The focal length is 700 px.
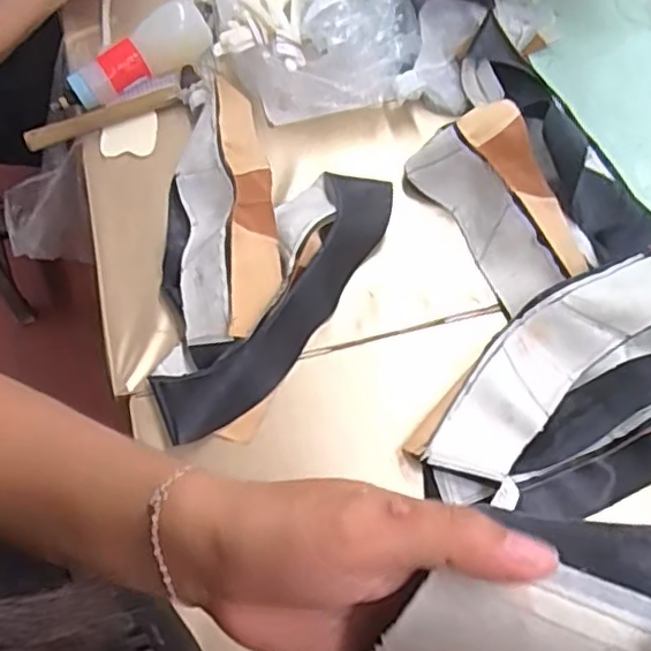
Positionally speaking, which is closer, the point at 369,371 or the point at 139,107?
the point at 369,371

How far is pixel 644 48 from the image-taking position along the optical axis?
82.5cm

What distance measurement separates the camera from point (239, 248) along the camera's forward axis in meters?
0.678

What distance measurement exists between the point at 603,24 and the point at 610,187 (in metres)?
0.255

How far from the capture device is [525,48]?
31.64 inches

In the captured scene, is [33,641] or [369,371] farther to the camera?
[369,371]

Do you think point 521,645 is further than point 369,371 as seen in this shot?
No

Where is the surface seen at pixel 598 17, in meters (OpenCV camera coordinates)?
(0.333, -0.377, 0.844)

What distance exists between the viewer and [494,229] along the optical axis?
71.9cm

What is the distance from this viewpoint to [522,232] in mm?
701

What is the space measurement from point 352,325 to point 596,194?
0.288 metres

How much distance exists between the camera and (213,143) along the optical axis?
72.1cm

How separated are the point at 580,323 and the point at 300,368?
27.3 centimetres

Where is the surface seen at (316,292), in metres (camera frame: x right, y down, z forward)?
(-0.010, -0.035, 0.708)

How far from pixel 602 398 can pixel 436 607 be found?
0.480m

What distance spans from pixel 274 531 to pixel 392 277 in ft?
1.738

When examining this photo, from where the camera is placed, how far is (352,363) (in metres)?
0.710

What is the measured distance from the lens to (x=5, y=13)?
0.824 meters

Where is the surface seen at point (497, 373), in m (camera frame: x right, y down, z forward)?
(0.157, 0.043, 0.650)

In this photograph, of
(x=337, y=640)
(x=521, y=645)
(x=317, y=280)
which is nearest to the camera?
(x=521, y=645)

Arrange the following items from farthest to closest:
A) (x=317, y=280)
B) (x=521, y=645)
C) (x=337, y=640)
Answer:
(x=317, y=280) > (x=337, y=640) > (x=521, y=645)

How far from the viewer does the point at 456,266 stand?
0.738 m

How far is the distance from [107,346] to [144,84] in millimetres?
326
